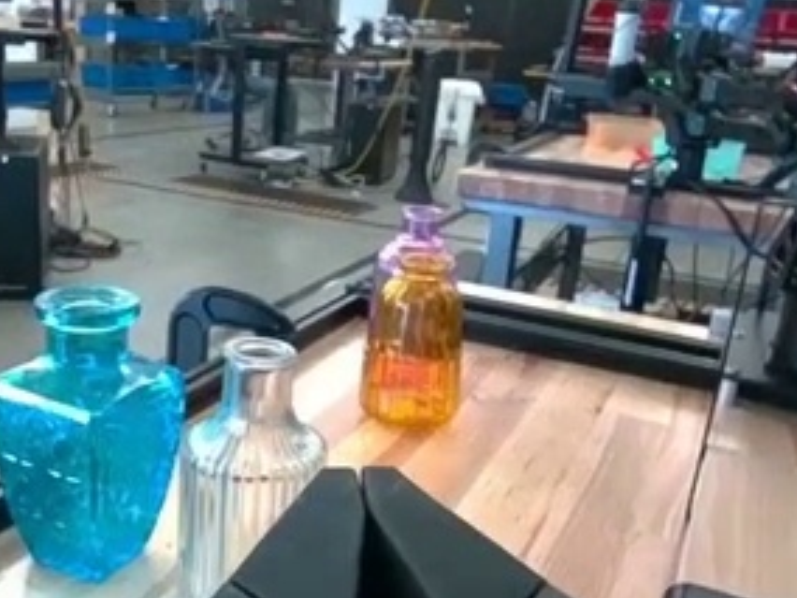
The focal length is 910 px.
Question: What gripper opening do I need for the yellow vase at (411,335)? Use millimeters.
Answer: around 61 millimeters

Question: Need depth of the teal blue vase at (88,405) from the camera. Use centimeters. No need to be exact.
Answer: around 38 centimeters

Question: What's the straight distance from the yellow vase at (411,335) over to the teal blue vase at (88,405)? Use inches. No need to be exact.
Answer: around 10 inches

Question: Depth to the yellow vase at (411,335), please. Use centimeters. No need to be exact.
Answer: around 59 centimeters

